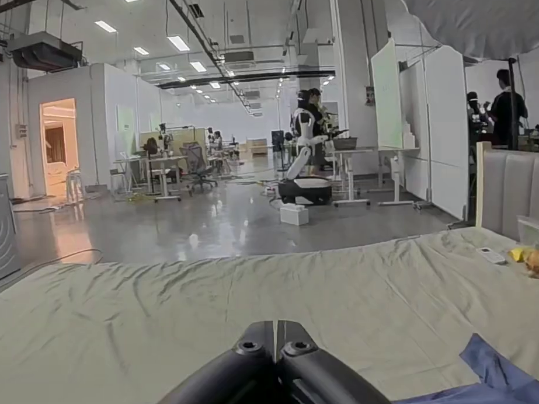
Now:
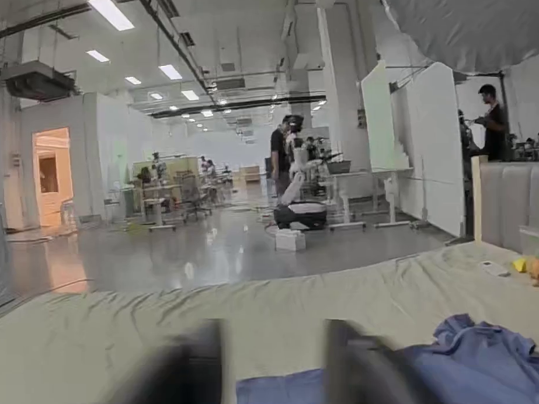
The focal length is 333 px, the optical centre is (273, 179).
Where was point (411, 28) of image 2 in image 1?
[421, 10]
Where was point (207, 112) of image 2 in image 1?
[215, 84]
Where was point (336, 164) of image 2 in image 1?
[343, 141]
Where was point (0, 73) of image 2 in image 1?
[6, 44]
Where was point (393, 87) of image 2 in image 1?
[402, 66]
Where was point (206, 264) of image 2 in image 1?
[210, 236]
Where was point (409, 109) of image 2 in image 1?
[417, 89]
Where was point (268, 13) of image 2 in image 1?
out of view
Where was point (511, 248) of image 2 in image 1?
[510, 236]
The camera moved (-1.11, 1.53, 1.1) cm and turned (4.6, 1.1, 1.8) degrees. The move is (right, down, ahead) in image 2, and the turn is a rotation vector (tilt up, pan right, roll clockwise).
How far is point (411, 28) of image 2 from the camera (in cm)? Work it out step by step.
Same point in image 1: (421, 10)
Lens distortion: too large to triangulate
Estimated depth ≈ 135.0 cm
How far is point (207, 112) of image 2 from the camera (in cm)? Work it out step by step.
Same point in image 1: (215, 84)
Lens distortion: small
Corrected for the turn = (215, 84) rotated by (-4.6, -1.1, -1.8) degrees = (207, 114)
Disparity in y = 114 - 112 = 2 px, too small to triangulate
Estimated depth ≈ 804.0 cm
